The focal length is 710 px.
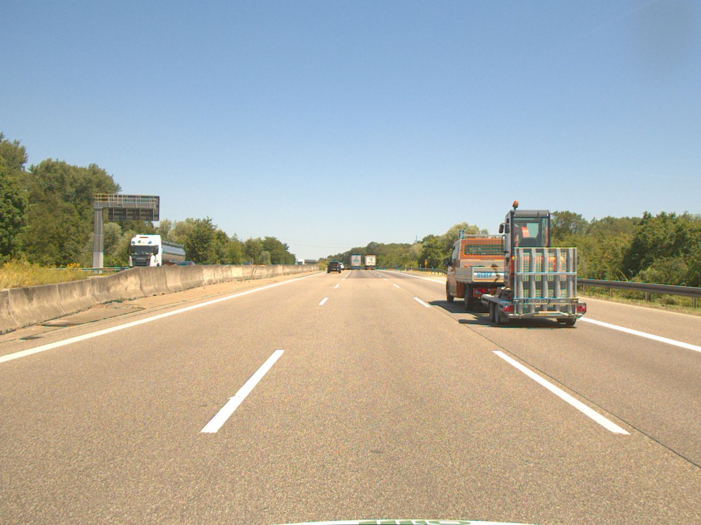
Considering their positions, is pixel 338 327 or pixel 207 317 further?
pixel 207 317

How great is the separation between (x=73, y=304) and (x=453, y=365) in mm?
13227

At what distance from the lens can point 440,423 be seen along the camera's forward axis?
6.64 metres

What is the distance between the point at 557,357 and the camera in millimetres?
11318

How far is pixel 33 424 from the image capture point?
6631 millimetres

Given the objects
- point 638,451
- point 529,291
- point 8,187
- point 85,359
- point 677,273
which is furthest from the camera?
point 8,187

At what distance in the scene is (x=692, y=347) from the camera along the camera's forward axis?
12.8m

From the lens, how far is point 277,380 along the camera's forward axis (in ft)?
29.4

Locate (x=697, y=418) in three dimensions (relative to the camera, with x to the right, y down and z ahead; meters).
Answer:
(3.47, 1.48, 6.94)

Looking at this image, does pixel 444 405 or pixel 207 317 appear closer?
pixel 444 405

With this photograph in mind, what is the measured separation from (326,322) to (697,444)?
39.9 ft

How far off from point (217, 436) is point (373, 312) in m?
15.1

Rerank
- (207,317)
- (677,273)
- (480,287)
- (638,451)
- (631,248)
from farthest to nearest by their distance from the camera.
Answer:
(631,248)
(677,273)
(480,287)
(207,317)
(638,451)

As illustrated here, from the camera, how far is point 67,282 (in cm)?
1971

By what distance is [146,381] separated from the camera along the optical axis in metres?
8.92

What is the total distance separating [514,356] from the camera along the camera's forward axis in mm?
11355

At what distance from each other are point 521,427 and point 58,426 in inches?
166

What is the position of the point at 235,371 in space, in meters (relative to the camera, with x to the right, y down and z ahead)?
(-1.56, 1.42, 9.70)

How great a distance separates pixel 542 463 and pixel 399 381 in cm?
371

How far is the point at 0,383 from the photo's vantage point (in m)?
8.68

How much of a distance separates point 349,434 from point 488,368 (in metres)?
4.35

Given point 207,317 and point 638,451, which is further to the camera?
point 207,317

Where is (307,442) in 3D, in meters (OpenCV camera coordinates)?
(-0.36, 1.45, 6.00)
